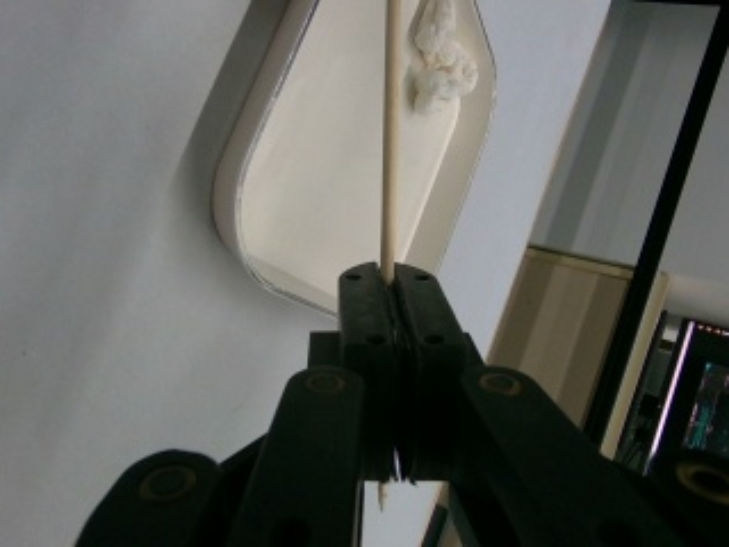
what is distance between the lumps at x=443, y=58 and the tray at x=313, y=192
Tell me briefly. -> Going straight from the lumps at x=443, y=58 to the tray at x=313, y=192 covers 9.2 cm.
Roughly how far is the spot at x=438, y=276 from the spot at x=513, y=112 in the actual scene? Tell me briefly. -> The estimated distance from the spot at x=513, y=112 to the spot at x=438, y=276 is 13.5 cm.
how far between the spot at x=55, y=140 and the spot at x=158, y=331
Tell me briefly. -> The estimated distance from the spot at x=158, y=331 to the spot at x=55, y=140 is 6.0 cm.
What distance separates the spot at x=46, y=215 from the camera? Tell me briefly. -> In this image, the depth of the spot at x=46, y=215 is roughly 10.8 cm.
